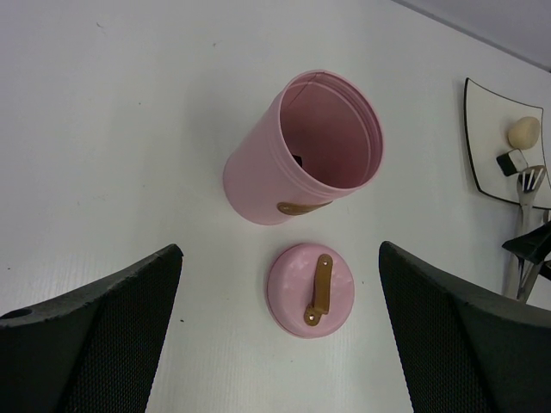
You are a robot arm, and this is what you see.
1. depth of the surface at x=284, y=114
33.1 cm.
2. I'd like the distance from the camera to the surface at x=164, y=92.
38.4 cm.
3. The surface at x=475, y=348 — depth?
7.3 cm.
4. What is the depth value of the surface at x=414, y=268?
10.9 cm.
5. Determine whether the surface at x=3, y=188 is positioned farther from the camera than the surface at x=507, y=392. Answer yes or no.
Yes.
